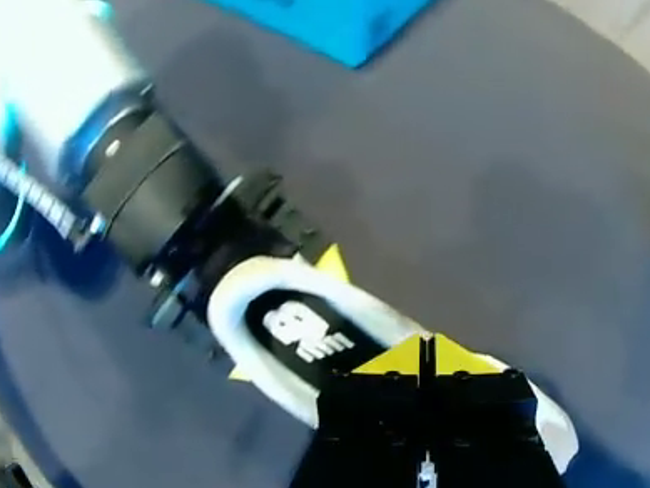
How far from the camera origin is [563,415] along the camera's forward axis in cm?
19.9

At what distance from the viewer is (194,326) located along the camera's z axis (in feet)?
0.734

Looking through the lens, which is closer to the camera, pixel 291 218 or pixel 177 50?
pixel 291 218

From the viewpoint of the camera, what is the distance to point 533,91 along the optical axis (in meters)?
0.321

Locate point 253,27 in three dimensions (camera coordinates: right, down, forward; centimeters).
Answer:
(-10.4, -25.0, 36.3)

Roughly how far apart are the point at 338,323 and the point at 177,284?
111mm

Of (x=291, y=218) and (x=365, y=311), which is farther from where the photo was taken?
(x=291, y=218)

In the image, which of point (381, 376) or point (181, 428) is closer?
point (381, 376)

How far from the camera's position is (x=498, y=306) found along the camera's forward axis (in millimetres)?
273

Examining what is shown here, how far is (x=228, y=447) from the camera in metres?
0.263

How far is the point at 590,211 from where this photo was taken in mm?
284

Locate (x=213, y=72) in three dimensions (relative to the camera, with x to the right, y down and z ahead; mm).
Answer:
(-137, -181, 349)

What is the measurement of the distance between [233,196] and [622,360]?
0.378 metres

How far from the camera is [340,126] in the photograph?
322 millimetres

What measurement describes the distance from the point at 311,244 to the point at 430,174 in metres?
0.137

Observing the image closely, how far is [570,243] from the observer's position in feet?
0.915

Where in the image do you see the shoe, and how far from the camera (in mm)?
(309, 335), 241 mm

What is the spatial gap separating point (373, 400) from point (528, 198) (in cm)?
29.1
